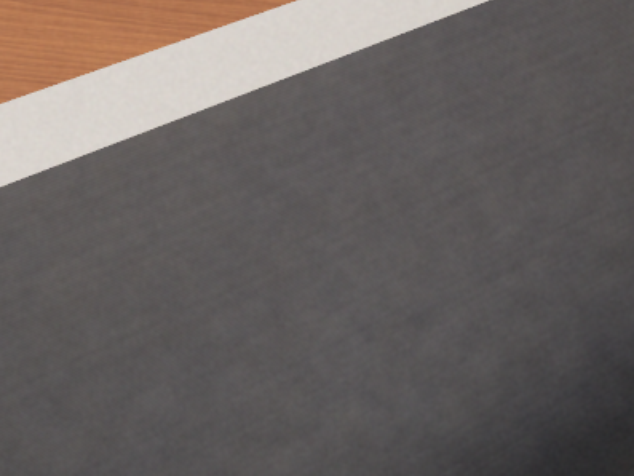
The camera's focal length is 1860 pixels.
Prompt: From where the camera sits, does the spot at pixel 229,427 lie nearer than the spot at pixel 515,326? Write 1 for yes and 0 for no.
Response: 1

Prompt: Tell me how far it is between the spot at pixel 229,427 and the spot at pixel 519,403.
Response: approximately 9.5 centimetres

Prompt: distance from camera to the spot at pixel 334,56?
Response: approximately 25.9 centimetres

Prompt: how far behind the spot at pixel 360,27, depth-wise, is the spot at pixel 575,286?
Response: approximately 9.5 centimetres

Prompt: Camera distance of the spot at pixel 519,403?
Response: approximately 37.5 centimetres

